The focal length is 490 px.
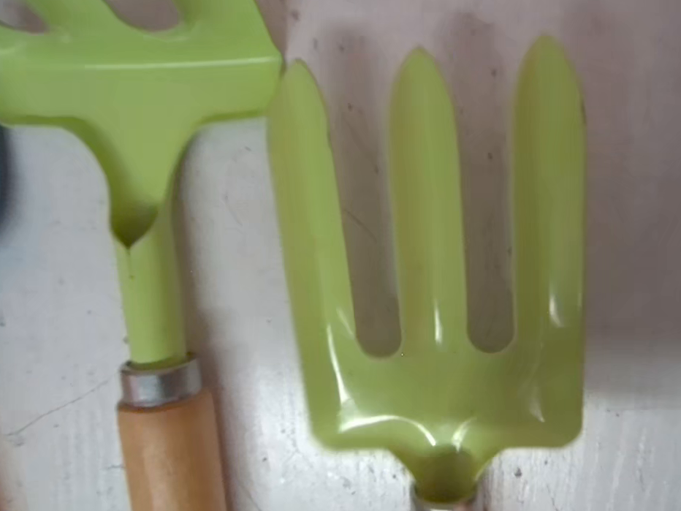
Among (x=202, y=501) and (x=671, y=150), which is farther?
(x=202, y=501)

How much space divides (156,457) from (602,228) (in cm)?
13.1

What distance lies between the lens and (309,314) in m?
0.13

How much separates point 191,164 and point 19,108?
0.04m

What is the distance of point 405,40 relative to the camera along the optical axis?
0.407 feet

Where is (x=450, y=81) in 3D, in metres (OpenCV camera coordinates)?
(0.028, -0.039, 0.122)

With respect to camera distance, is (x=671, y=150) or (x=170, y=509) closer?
(x=671, y=150)

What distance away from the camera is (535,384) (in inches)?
4.63

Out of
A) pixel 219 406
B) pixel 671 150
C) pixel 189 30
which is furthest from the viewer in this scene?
pixel 219 406

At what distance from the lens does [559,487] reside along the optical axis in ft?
0.42

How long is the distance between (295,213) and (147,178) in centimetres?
4.0

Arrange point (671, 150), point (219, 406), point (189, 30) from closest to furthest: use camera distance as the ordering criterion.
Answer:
point (671, 150), point (189, 30), point (219, 406)

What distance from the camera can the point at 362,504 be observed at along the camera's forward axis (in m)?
0.15

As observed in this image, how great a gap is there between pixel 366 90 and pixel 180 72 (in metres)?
0.04

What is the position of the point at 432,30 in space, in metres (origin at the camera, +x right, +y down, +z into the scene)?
(0.023, -0.050, 0.122)

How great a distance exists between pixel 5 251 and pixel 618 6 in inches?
6.93

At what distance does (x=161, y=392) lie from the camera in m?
0.14

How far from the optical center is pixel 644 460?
0.12 m

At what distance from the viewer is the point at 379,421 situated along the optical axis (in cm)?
12.4

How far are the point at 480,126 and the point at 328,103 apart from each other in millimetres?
39

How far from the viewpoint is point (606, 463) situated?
125 millimetres

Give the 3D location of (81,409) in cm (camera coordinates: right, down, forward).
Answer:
(-7.7, 4.5, 16.8)
